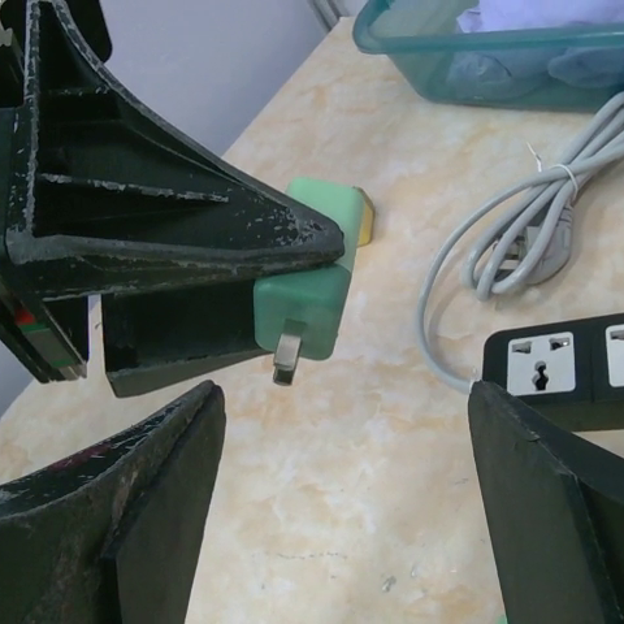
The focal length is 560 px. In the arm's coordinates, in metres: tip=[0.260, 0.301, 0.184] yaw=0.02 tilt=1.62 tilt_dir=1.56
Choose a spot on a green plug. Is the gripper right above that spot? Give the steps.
Green plug: pixel (298, 298)
Spot straight below the gripper: (533, 582)
Gap right in the image ≈ -0.008 m
Gap up in the image ≈ 0.026 m
Image right, in the arm's axes = (cos(yaw), sin(yaw)) = (cos(0.02), sin(0.02)) = (1.000, 0.020)
Image up, in the arm's axes = (-sin(yaw), cos(yaw)) = (-0.020, 1.000)
Move = gap right × image right + gap up × image up = -0.008 × (1.000, 0.020) + 0.026 × (-0.020, 1.000) = (-0.009, 0.026) m
Target = tip + move = (0.260, 0.301) + (-0.009, 0.026) = (0.251, 0.327) m
Length of the move = √((-0.009)² + 0.026²) = 0.028 m
Lined up (within 0.02 m)? 0.028 ≥ 0.02, so no
